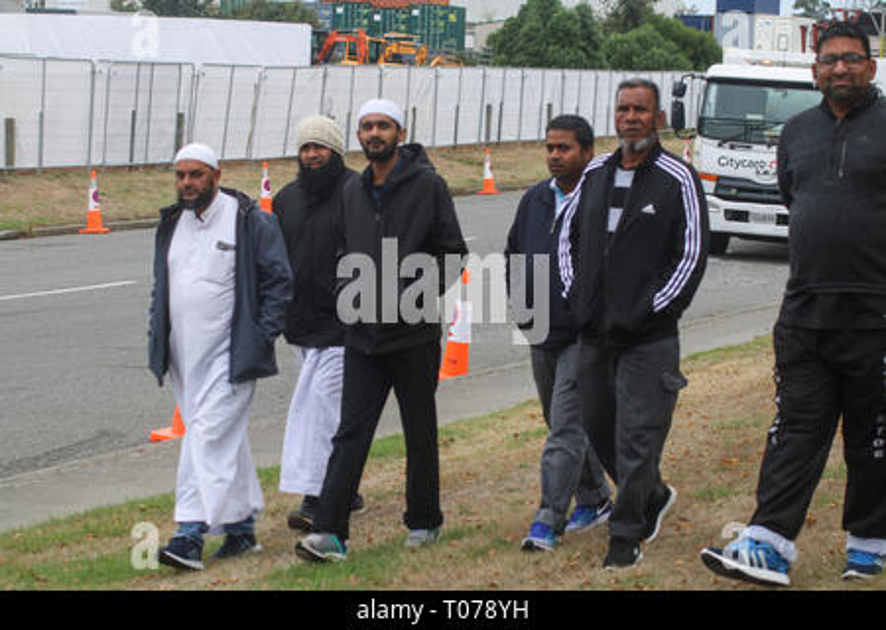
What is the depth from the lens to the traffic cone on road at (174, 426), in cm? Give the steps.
Edge pixels: (149, 440), (179, 411)
True size across the line of sight ≈ 27.7 cm
Apparent size = √((179 - 149)² + (440 - 411)²) = 42 px
Focal length ≈ 1440 px
Depth = focal length · true size / apparent size = 1440 · 27.7 / 42 = 949.7 cm
